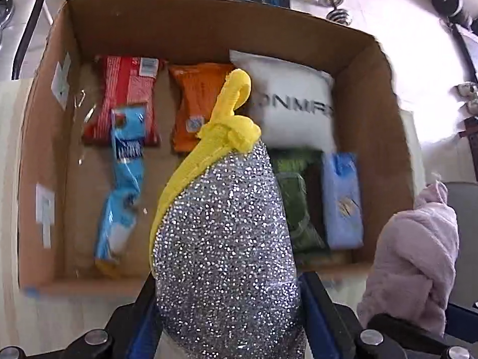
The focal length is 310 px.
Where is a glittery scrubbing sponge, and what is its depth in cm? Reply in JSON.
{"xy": [230, 272], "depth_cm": 9.6}
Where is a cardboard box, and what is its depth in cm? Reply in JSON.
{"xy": [388, 96], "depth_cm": 29.2}
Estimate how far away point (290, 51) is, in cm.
31.8
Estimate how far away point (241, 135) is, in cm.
10.0
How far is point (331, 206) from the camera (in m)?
0.30
